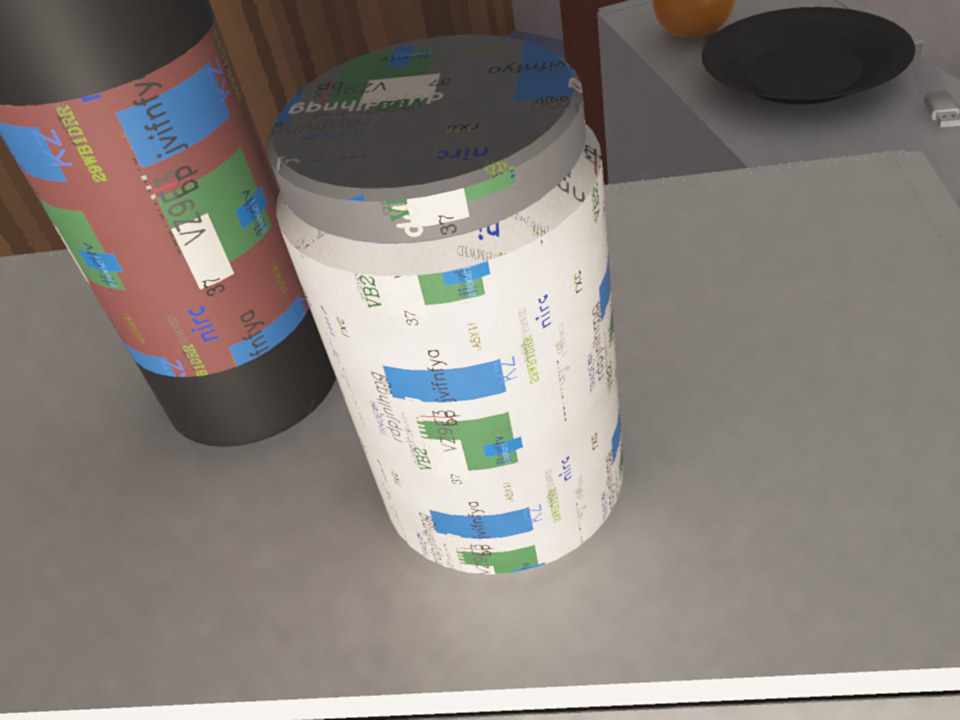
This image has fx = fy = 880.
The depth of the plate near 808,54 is 66.2 cm.
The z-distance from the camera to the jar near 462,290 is 20.4 cm.
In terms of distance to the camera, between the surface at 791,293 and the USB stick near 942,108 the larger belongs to the USB stick near 942,108.
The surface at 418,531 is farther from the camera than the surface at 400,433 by 3.7 cm.
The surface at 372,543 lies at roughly 30.8 cm from the camera.
